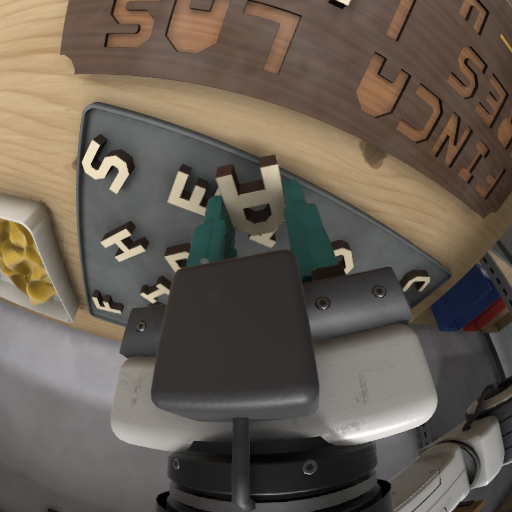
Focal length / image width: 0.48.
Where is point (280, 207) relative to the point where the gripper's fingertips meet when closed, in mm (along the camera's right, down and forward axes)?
(14, 3, -7)

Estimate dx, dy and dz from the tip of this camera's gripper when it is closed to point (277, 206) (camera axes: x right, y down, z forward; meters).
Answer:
(0.013, 0.002, -0.008)

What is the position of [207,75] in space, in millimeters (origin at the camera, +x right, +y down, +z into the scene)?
(-34, -126, 136)

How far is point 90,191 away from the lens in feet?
0.697

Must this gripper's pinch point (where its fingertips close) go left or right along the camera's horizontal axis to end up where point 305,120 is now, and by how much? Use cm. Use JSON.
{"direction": "right", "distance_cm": 4.1}

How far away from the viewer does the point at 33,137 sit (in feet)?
0.521

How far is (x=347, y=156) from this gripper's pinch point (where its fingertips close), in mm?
114

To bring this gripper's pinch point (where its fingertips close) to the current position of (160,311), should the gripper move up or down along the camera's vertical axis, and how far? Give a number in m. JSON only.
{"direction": "down", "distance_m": 0.052}

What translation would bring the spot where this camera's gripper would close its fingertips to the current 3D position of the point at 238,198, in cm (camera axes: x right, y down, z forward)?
(-1.1, -0.2, -1.3)

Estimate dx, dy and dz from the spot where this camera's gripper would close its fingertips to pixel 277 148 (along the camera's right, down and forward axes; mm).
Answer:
(18, -61, 44)

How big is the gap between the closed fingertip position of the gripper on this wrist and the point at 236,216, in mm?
15

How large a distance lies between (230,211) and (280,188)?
34mm

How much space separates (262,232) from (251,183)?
0.109 ft

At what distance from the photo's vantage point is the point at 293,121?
0.181 meters

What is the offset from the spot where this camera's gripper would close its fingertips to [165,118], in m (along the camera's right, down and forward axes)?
(-0.077, -0.083, 0.019)

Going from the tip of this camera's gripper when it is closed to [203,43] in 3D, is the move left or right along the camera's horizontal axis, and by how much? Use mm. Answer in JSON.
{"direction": "left", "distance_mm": 37}

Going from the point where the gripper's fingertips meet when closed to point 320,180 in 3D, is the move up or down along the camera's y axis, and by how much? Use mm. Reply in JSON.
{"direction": "up", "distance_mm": 40}

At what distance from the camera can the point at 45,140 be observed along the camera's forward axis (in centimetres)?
16.5

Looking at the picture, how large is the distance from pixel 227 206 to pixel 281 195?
3.3cm

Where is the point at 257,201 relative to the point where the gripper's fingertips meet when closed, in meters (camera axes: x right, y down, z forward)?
(0.000, 0.000, -0.011)
